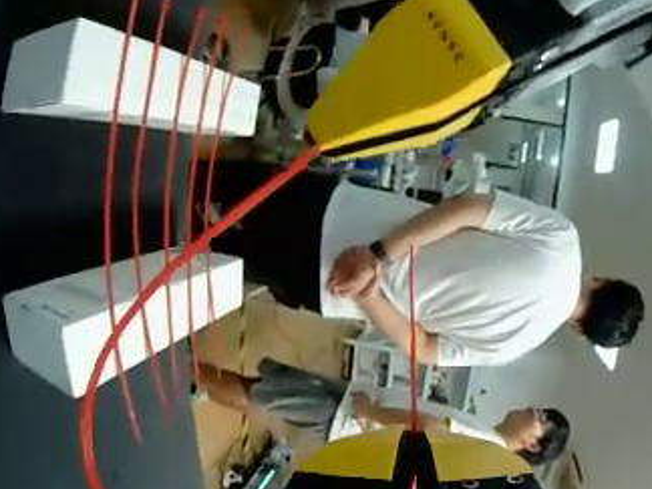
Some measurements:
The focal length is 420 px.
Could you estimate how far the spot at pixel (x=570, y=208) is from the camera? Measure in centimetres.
about 492.2 cm
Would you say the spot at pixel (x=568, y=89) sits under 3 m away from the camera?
no
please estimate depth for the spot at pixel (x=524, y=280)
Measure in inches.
about 35.1 in
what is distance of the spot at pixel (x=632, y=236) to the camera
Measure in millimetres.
about 2892 mm
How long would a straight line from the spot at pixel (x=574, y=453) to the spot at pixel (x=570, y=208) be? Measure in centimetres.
about 321.2 cm
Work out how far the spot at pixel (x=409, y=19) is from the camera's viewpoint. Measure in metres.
about 0.085 m
